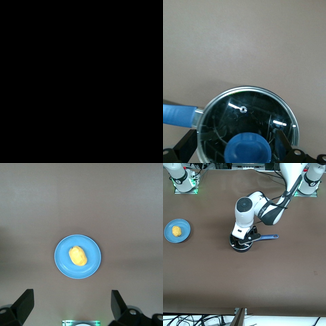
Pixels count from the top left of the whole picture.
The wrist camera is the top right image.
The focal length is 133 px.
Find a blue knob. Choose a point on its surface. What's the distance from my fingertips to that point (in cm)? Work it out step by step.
Where the fingertips would meet: pixel (236, 132), depth ≈ 16.4 cm
Blue knob: pixel (247, 150), depth ≈ 15.6 cm
Forward = object depth - fingertip depth = 15.6 - 16.4 = -0.8 cm
Right of the fingertips ≈ 1.3 cm
Down from the fingertips ≈ 1.9 cm
Distance = √(forward² + right² + down²) = √((-0.8)² + 1.3² + 1.9²) = 2.4 cm
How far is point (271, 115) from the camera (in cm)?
20.5
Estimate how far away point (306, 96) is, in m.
0.302
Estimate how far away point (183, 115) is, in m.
0.219
